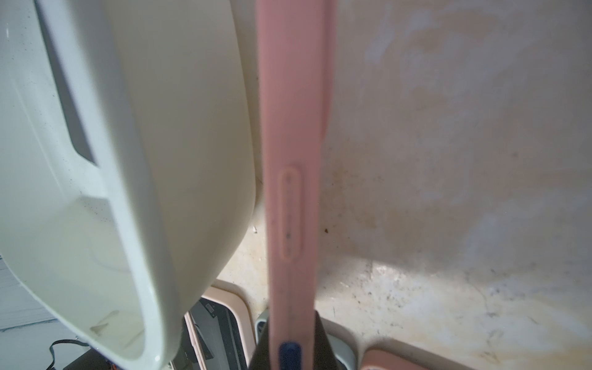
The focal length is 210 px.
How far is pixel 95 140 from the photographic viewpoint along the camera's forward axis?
43mm

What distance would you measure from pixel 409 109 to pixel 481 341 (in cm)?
10.1

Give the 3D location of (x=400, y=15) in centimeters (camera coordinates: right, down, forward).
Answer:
(3.8, -5.9, 7.3)

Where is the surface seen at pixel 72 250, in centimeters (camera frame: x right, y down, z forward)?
(-22.2, 5.2, 20.9)

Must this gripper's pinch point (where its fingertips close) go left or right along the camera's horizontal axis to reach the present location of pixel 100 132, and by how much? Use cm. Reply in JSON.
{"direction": "left", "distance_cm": 4.0}

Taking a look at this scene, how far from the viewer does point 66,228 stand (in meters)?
0.239

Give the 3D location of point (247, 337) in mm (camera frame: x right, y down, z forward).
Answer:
(-38, 112, 175)

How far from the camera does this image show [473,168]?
7.6 centimetres

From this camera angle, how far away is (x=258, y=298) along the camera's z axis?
16.2 cm

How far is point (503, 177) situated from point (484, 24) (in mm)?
47

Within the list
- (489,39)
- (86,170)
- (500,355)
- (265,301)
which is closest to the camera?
(489,39)

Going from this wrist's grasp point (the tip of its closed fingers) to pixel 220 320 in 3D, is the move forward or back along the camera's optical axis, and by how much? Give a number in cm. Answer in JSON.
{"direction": "forward", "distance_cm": 9.4}

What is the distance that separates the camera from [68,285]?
6.45 inches

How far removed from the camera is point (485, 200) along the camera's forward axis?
0.077 meters

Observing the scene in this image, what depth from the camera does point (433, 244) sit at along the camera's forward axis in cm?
9.0

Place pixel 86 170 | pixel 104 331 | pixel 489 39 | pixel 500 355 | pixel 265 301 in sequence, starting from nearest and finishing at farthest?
pixel 489 39, pixel 500 355, pixel 104 331, pixel 265 301, pixel 86 170

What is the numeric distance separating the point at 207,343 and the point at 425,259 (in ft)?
0.735

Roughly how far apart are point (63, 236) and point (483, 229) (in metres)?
0.363

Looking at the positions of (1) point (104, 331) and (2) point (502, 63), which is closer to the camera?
(2) point (502, 63)

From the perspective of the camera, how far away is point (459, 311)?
0.307 ft

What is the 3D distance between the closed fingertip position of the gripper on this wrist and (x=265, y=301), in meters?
0.072

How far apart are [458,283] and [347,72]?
9.7 cm

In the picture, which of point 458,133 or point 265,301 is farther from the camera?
point 265,301

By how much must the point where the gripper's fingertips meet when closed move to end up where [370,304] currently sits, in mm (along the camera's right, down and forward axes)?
(42, 6, 21)

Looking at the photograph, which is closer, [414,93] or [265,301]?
[414,93]

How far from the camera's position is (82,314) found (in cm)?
13.2
